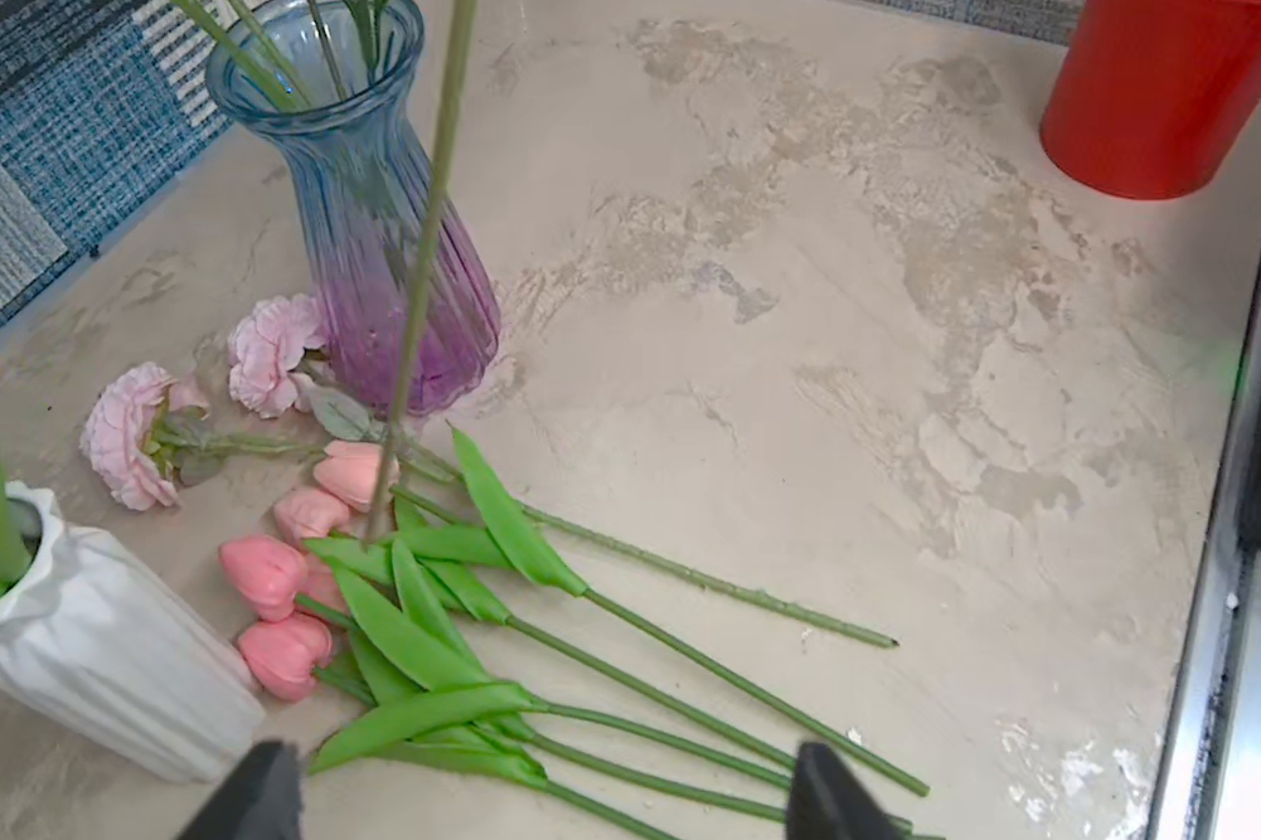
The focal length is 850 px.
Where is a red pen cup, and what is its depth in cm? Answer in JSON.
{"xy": [1189, 28], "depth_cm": 46.6}
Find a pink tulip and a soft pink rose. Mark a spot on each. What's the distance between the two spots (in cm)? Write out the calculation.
Pink tulip: at (308, 510), depth ≈ 45.7 cm
Soft pink rose: at (275, 333), depth ≈ 51.4 cm
Difference in the image plane ≈ 9.5 cm
Depth difference = 51.4 - 45.7 = 5.7 cm
Straight-line distance = √(difference in the image plane² + depth difference²) = √(9.5² + 5.7²) = 11.1 cm
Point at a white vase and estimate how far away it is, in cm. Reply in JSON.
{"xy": [90, 641], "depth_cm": 30.1}
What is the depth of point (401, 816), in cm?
38.8
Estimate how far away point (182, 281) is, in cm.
62.2
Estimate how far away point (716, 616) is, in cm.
42.4
